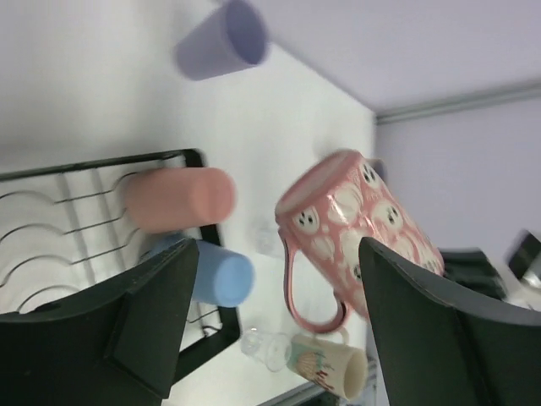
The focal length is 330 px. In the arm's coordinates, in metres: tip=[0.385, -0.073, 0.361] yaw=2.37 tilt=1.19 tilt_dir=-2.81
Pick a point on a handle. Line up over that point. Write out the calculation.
Handle: pixel (318, 329)
Going straight down, the gripper lands at: (64, 241)
Gap right in the picture ≈ 0.127 m
Gap up in the picture ≈ -0.073 m
Picture right, in the arm's axes = (cos(yaw), sin(yaw)) = (cos(2.37), sin(2.37)) = (-0.717, 0.697)
Picture up, in the arm's axes = (-sin(yaw), cos(yaw)) = (-0.697, -0.717)
Move = gap right × picture right + gap up × picture up = 0.127 × (-0.717, 0.697) + (-0.073) × (-0.697, -0.717) = (-0.040, 0.141) m
Target = tip + move = (0.385, -0.073) + (-0.040, 0.141) = (0.345, 0.068) m
Distance to move = √((-0.040)² + 0.141²) = 0.147 m
Lined up to begin with (within 0.02 m)? 0.147 ≥ 0.02, so no
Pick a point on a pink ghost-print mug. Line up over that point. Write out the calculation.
Pink ghost-print mug: pixel (339, 203)
Going straight down, the gripper lands at: (64, 241)
Gap right in the picture ≈ 0.086 m
Gap up in the picture ≈ 0.028 m
Picture right, in the arm's axes = (cos(yaw), sin(yaw)) = (cos(2.37), sin(2.37)) = (-0.717, 0.697)
Picture up, in the arm's axes = (-sin(yaw), cos(yaw)) = (-0.697, -0.717)
Move = gap right × picture right + gap up × picture up = 0.086 × (-0.717, 0.697) + 0.028 × (-0.697, -0.717) = (-0.081, 0.040) m
Target = tip + move = (0.385, -0.073) + (-0.081, 0.040) = (0.304, -0.033) m
Distance to move = √((-0.081)² + 0.040²) = 0.090 m
Lined up to begin with (within 0.02 m)? 0.090 ≥ 0.02, so no
